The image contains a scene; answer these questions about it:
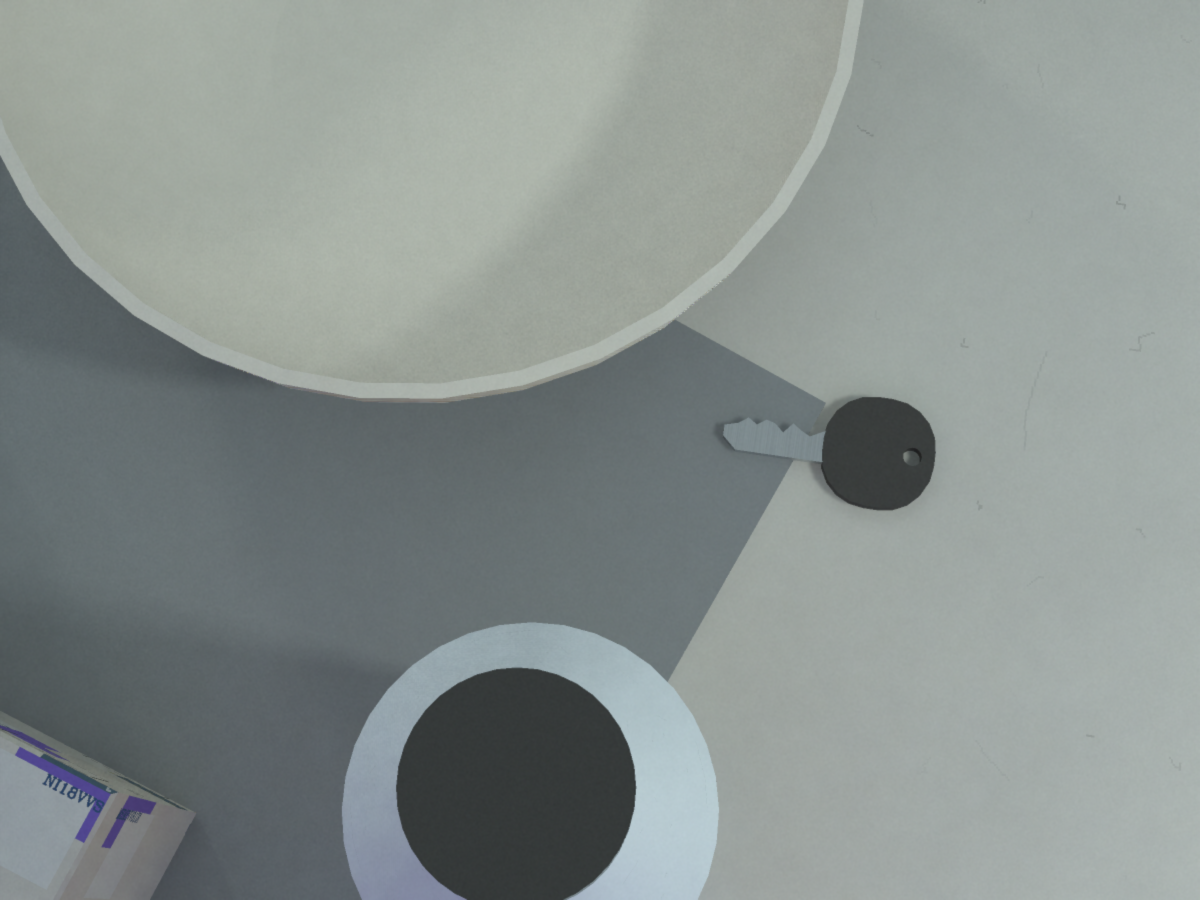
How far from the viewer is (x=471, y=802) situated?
263 mm

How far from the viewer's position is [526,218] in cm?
46.4

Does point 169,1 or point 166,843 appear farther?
point 169,1

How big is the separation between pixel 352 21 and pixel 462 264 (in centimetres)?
6.3

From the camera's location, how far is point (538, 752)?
0.264 meters

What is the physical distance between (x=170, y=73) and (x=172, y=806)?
0.531 ft

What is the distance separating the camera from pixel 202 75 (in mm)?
470

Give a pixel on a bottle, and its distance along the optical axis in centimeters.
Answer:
(530,776), 26.3 centimeters

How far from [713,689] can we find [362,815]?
0.152m

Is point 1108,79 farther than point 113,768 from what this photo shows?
Yes

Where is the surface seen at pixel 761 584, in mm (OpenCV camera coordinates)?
(35, 29, 452)

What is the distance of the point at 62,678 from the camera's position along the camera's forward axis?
447 mm

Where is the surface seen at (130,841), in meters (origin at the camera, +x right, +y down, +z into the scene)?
(-0.088, 0.073, 0.395)

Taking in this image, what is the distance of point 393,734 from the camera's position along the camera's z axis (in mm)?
304

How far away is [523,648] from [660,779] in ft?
0.095

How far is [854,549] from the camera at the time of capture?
454mm

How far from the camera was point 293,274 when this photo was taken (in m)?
0.455
